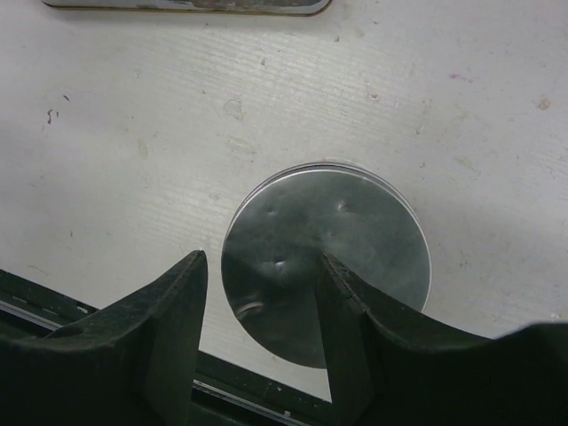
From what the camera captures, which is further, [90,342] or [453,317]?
[453,317]

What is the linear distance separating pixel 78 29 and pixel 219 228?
0.140 meters

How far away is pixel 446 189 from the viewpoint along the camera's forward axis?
0.663ft

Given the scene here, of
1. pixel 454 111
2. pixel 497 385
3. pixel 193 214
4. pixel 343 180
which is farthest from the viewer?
pixel 193 214

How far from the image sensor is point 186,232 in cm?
22.5

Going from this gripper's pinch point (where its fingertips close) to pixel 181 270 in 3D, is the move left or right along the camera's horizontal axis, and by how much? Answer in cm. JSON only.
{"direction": "left", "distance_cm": 2.3}

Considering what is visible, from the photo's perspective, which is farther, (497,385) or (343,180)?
(343,180)

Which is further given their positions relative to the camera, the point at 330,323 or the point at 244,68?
the point at 244,68

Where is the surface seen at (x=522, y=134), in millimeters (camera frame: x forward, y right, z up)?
(194, 117, 39)

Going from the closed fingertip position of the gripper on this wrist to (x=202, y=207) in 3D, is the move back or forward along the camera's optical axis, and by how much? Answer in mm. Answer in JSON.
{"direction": "forward", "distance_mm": 72}

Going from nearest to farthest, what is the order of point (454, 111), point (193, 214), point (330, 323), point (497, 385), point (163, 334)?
1. point (497, 385)
2. point (163, 334)
3. point (330, 323)
4. point (454, 111)
5. point (193, 214)

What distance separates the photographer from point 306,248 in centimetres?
14.8

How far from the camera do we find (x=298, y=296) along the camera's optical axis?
15.1cm

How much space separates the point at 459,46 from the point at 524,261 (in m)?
0.114

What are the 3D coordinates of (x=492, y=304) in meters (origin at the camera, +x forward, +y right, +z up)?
(0.208, 0.111, -0.049)

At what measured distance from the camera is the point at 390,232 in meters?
0.142

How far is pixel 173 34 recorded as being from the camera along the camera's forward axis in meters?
0.207

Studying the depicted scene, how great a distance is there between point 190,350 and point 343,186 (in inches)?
3.00

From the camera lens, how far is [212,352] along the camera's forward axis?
0.236 meters

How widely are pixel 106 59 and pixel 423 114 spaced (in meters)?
0.177

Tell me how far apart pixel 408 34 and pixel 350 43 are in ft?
0.094

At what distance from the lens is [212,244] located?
22.4cm

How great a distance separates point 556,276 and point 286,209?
0.154 meters

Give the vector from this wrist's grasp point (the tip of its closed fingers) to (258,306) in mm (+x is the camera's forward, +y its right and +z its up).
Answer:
(6, -1, -20)

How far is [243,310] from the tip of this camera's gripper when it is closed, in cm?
2.4

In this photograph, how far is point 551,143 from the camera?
19.2 cm

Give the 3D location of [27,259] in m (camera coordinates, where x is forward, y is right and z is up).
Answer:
(0.243, -0.168, -0.030)
